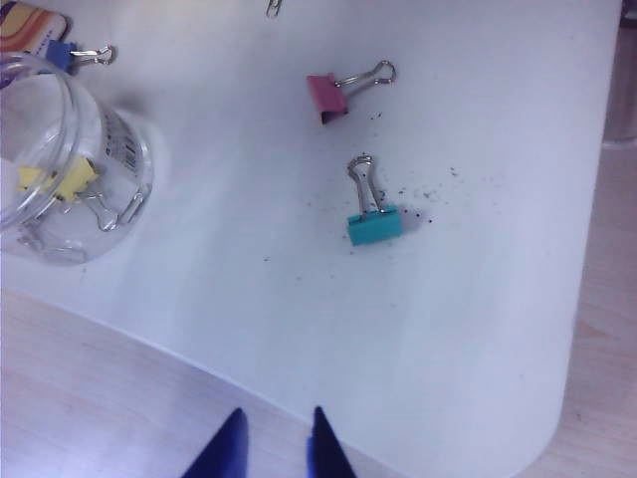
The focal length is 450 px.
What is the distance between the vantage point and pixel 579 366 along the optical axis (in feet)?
0.814

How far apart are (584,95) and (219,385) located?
0.874ft

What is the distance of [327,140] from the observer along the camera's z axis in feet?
0.834

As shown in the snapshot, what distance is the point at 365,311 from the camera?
0.223m

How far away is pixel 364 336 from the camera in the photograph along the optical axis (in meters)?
0.220

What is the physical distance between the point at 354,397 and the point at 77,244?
186 millimetres

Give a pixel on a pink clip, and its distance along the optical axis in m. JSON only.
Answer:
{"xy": [328, 97], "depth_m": 0.253}

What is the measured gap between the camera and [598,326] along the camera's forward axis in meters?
0.252

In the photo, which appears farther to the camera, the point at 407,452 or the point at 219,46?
the point at 219,46

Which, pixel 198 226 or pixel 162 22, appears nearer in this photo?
pixel 198 226

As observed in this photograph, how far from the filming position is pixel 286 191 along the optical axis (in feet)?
0.824

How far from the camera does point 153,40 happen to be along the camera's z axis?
306mm

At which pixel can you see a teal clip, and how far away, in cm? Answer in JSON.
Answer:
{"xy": [375, 224], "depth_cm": 22.2}

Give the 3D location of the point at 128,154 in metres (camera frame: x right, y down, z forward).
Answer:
(-0.113, -0.048, 0.262)

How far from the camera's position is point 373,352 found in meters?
0.217

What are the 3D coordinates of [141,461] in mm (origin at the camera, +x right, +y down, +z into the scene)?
(-115, 142, 288)

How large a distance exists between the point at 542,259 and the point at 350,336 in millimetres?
97

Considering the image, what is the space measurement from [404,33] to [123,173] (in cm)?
18.1

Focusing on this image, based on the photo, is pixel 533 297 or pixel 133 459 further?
pixel 133 459
